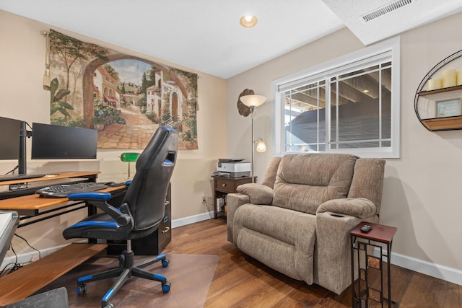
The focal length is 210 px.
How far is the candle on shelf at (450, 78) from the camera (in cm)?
170.3
